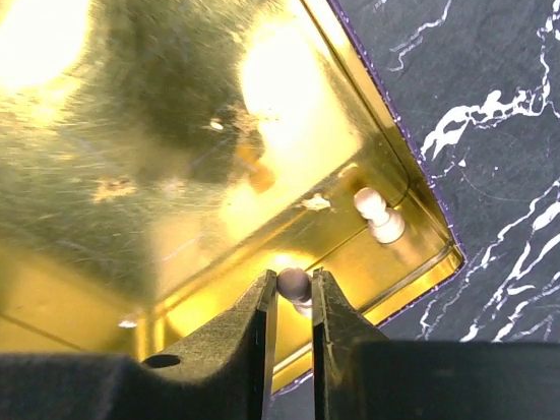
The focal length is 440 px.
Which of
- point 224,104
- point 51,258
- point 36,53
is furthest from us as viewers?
point 51,258

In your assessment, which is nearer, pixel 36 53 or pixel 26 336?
pixel 36 53

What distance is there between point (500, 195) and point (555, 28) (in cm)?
8.5

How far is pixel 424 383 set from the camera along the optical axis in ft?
0.103

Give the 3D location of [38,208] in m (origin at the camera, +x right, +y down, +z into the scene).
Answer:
(-0.086, 0.000, 0.165)

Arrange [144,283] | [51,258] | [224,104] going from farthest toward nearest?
[144,283] → [51,258] → [224,104]

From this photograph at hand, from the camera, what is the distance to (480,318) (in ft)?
0.976

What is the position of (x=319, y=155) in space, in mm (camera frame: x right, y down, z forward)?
(16, -22, 180)

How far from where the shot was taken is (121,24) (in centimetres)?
13.6

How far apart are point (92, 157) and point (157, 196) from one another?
27mm

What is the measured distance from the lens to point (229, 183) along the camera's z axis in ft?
0.587

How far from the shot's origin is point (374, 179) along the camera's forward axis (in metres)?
0.193

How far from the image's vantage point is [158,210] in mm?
178

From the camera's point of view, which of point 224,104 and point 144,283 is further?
point 144,283

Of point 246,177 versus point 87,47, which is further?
point 246,177

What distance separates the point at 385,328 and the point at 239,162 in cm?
16.2

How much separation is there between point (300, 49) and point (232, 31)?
24 millimetres

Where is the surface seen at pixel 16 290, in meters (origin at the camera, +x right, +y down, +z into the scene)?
(-0.105, 0.032, 0.183)

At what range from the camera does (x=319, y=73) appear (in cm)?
16.0

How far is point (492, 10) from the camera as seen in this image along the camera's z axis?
0.166 meters

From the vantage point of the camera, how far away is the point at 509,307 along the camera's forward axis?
0.299 m

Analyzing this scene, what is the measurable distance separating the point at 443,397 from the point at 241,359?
51mm

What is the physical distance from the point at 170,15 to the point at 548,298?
31.1cm
